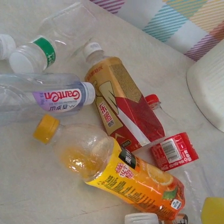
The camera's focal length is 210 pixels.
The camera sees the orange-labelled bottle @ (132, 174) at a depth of 24.1 cm.
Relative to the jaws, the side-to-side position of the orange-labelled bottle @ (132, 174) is 4.3 cm to the right.
